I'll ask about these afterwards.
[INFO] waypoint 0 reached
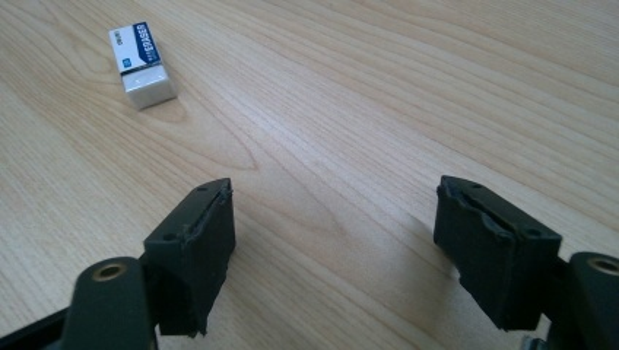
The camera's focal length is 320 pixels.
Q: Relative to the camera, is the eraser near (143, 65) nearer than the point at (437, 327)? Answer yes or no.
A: No.
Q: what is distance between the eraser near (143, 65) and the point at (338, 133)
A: Approximately 8.6 centimeters.
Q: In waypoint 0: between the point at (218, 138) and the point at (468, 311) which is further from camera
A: That would be the point at (218, 138).
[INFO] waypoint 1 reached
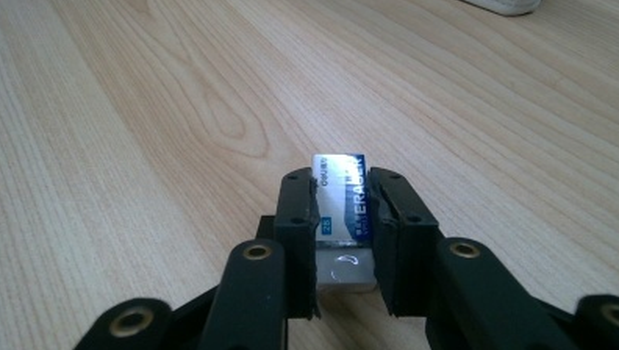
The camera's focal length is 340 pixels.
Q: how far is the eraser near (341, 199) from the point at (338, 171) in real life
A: It comes to 0.8 centimeters.
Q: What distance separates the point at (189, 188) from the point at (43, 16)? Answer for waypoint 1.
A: Just about 14.9 centimeters.
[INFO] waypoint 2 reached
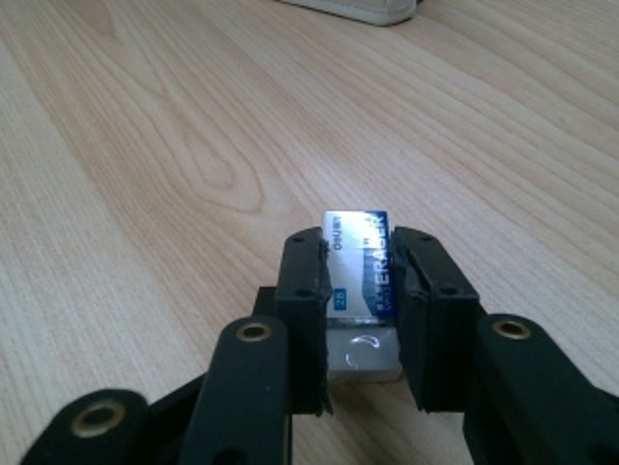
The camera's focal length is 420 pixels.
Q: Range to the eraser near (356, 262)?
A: I'd estimate 8.7 centimeters.
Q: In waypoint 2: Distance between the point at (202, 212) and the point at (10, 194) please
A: My estimate is 6.5 centimeters.
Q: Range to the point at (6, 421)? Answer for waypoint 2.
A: 10.1 centimeters, roughly.
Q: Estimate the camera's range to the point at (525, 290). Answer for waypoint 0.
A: Maybe 6.2 centimeters.
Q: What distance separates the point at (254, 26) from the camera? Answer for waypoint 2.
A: I'd estimate 18.3 centimeters.
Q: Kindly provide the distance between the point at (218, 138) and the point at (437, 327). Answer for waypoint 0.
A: I get 10.0 centimeters.
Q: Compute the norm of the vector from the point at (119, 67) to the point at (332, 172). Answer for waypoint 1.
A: About 12.7 centimeters.
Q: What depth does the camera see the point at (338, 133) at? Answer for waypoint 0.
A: Its depth is about 12.8 centimeters.
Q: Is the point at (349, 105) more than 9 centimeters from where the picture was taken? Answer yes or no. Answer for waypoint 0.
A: Yes.
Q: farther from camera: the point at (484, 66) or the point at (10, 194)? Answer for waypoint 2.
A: My answer is the point at (484, 66).
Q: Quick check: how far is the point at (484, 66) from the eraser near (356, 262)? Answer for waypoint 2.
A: About 11.8 centimeters apart.
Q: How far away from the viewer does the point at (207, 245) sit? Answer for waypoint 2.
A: That's 12.4 centimeters.
